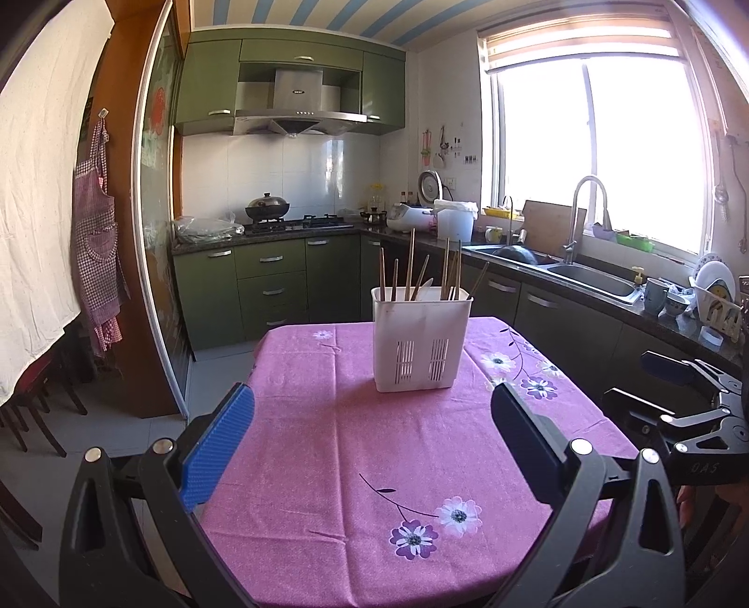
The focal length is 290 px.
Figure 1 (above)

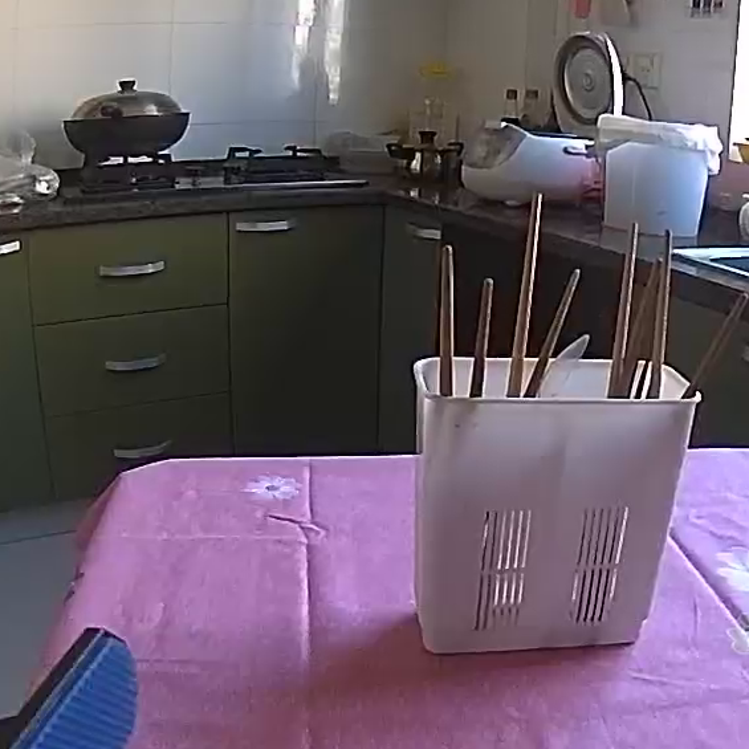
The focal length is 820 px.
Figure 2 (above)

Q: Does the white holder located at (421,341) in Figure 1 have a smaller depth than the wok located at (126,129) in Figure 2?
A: yep
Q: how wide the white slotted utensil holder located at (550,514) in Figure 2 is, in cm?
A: 13.7
